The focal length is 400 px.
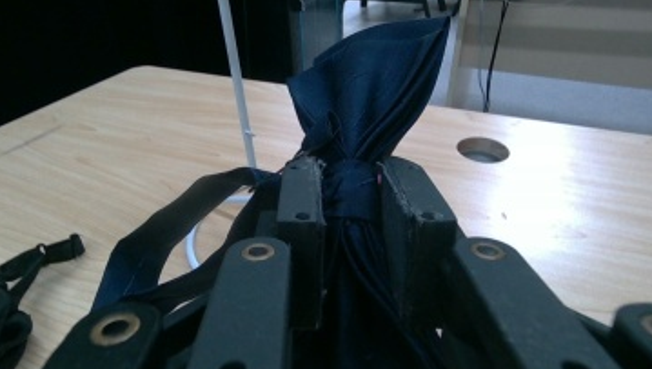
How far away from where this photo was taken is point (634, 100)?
5.402 ft

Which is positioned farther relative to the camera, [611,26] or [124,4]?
[124,4]

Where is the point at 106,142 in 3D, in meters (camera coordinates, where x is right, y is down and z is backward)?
(-0.247, -0.047, -0.437)

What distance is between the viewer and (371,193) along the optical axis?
99 millimetres

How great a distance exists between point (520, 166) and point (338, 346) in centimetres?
34.1

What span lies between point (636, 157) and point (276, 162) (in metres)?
0.342

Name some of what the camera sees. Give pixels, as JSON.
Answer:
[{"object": "dark bow tie", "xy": [362, 97]}]

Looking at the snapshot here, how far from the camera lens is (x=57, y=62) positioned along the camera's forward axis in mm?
1121

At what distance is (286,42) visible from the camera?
1.480 m

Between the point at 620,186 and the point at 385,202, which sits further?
the point at 620,186

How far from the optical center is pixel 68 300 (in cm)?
26.3

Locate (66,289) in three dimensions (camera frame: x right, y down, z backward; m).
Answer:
(-0.179, 0.073, -0.270)

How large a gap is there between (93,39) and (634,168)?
1392 mm

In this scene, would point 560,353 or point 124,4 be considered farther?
point 124,4

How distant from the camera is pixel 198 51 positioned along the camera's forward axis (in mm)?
1478

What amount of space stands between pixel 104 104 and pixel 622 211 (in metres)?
0.584

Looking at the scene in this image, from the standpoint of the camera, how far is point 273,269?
0.064 meters

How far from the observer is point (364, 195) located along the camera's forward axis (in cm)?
9.8
